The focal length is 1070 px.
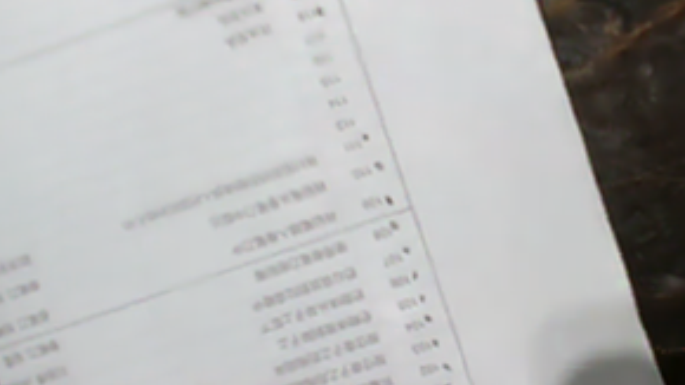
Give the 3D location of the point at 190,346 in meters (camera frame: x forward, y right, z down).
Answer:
(0.251, -0.035, 0.036)

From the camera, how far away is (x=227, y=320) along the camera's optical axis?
25.0 cm

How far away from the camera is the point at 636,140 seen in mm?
248

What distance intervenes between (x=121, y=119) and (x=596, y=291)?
4.61 inches

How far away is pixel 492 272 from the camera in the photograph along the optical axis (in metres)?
0.24

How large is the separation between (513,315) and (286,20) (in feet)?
0.28

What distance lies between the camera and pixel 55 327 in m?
0.26

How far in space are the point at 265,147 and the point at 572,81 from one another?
0.242 ft

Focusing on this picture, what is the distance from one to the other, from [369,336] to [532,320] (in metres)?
0.04

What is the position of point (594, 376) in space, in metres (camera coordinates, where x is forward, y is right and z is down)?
(0.239, 0.057, 0.042)

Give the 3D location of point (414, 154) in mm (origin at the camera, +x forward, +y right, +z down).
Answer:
(245, 17, -9)

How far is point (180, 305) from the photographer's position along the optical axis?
25.2cm

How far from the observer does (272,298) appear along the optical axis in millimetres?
249

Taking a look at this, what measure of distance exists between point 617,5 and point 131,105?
0.12 m

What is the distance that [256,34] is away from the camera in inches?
9.88

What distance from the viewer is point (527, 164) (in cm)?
24.1

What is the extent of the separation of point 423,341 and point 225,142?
0.214ft

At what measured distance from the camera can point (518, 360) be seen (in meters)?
0.24
